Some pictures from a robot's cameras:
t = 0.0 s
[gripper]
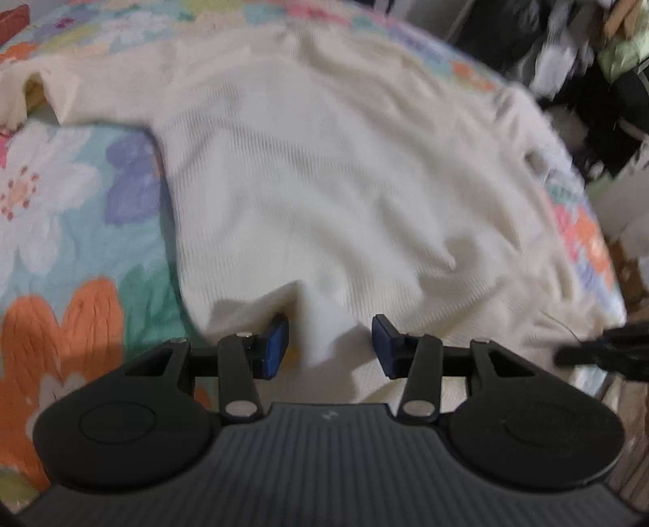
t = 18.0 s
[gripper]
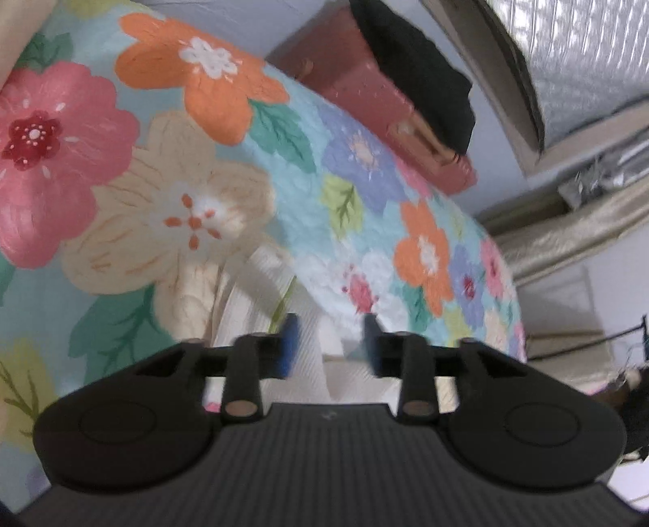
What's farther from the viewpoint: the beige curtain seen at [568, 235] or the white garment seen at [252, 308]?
beige curtain
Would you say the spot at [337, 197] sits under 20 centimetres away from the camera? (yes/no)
No.
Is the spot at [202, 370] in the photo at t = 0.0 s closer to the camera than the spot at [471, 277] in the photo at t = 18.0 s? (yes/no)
Yes.
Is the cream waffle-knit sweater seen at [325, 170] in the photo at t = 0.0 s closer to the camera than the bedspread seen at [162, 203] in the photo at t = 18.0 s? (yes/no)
No.
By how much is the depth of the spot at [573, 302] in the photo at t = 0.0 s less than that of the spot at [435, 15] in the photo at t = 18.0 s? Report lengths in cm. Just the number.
17.1
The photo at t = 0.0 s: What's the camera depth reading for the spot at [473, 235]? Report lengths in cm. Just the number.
27.8
